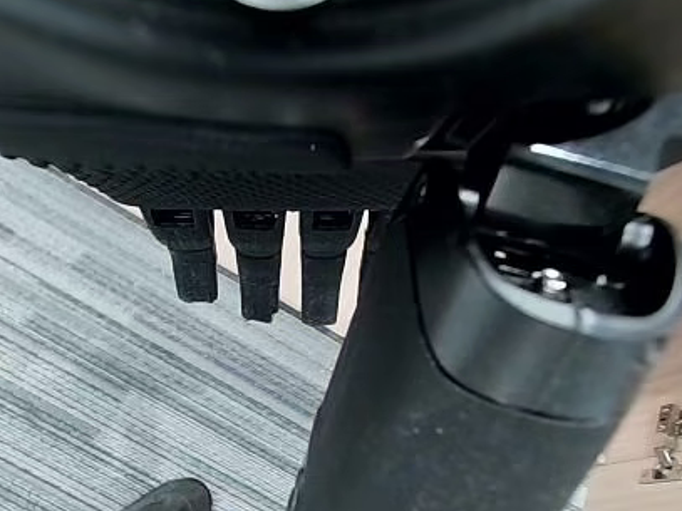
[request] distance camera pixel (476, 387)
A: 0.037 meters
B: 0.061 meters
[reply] B
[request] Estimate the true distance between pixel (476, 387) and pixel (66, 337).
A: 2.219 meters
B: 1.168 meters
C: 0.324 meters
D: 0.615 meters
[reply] D
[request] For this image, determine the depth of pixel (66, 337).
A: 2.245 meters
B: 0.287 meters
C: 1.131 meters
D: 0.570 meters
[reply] D
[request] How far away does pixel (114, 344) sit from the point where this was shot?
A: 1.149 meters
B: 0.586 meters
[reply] B
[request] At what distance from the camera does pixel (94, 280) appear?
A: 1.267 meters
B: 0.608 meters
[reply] B
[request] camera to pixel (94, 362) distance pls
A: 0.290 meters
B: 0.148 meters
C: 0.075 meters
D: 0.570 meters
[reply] D
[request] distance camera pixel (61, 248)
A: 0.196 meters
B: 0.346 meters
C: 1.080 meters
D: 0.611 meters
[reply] D
